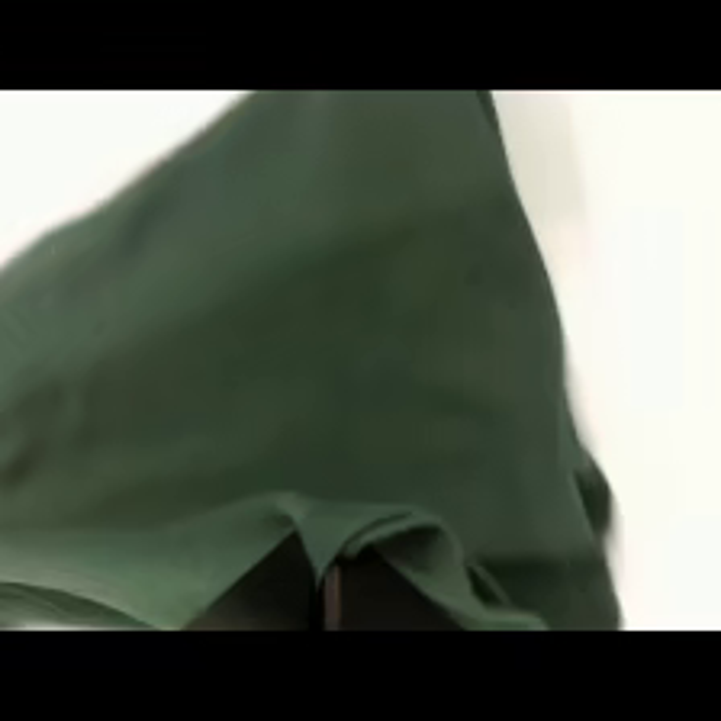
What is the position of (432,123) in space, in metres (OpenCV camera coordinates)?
(0.034, -0.078, 0.207)

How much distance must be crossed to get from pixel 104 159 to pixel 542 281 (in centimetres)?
18.6

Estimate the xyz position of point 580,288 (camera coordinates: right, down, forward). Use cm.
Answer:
(7.2, -3.0, 19.9)

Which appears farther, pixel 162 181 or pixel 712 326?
pixel 162 181

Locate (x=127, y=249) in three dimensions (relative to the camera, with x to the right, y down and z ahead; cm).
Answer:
(-7.0, -5.7, 27.9)

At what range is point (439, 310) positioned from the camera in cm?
22.2

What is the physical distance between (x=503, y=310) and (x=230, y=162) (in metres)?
0.105

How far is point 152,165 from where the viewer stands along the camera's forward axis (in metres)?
0.279

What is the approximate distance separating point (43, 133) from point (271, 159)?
0.138m

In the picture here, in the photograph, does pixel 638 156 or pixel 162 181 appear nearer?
pixel 638 156

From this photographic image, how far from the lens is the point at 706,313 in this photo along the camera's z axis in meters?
0.181

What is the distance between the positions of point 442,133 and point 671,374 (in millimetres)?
90

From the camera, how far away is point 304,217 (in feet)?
0.763

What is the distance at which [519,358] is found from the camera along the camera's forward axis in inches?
8.43

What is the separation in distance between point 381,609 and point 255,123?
0.544 feet

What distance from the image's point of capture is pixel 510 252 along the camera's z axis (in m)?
0.208

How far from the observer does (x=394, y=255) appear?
223mm

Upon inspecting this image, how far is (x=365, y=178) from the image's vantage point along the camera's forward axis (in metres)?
0.221

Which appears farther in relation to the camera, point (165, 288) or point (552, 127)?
point (165, 288)

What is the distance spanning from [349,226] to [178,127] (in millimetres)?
86

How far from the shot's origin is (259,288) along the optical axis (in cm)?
24.7
